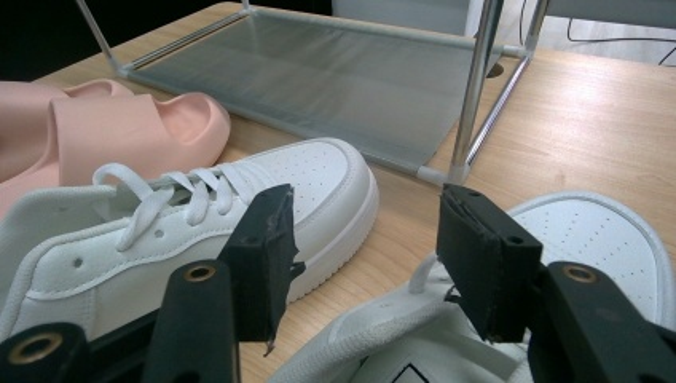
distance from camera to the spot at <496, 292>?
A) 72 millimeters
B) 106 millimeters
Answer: A) 72 millimeters
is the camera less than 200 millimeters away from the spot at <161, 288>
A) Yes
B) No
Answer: A) Yes
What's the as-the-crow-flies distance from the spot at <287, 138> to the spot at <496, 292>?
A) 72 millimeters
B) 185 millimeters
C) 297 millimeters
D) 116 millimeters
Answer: C) 297 millimeters
